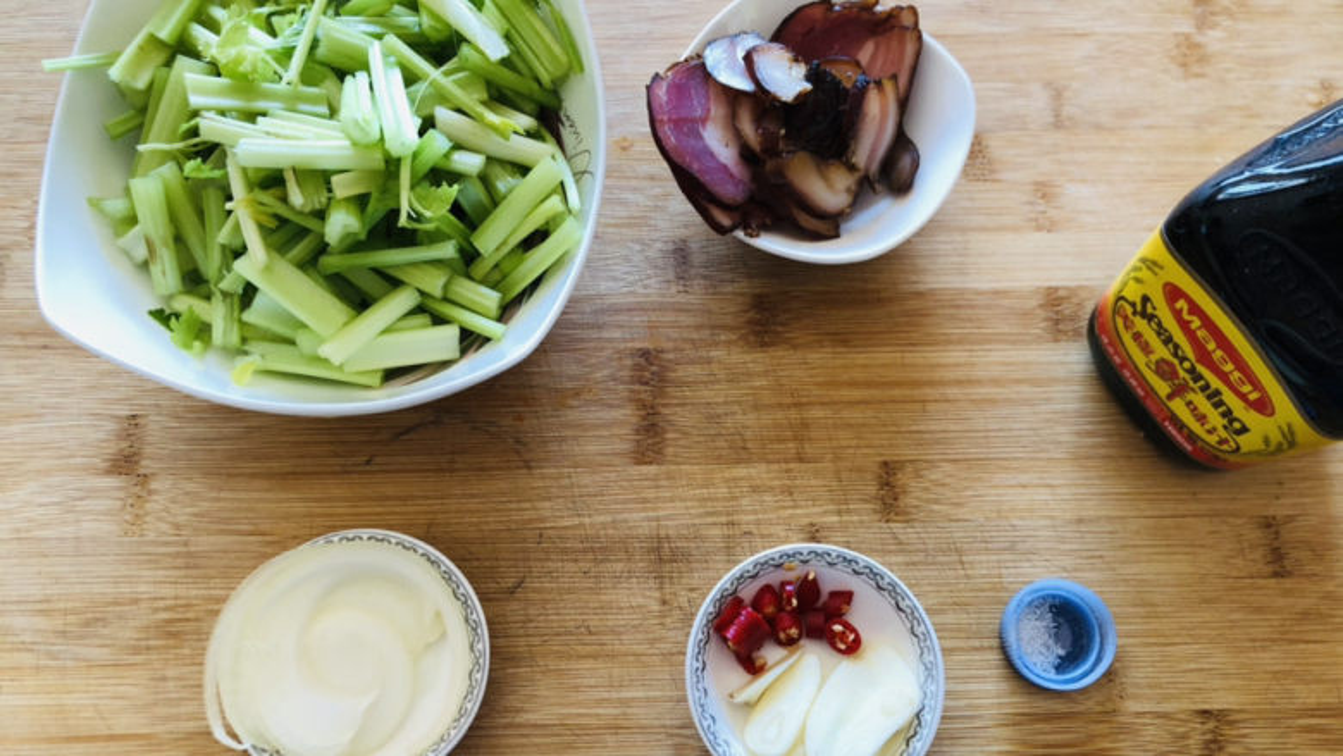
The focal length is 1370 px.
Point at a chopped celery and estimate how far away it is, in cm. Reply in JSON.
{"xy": [307, 154], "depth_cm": 34.7}
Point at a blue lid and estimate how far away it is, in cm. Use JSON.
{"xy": [1058, 634], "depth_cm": 39.4}
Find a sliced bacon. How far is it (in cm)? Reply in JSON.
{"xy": [699, 131], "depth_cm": 37.2}
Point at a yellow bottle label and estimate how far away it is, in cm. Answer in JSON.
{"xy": [1197, 365], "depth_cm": 36.4}
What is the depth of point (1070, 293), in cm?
41.1
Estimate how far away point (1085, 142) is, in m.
0.42
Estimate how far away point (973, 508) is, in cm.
39.9
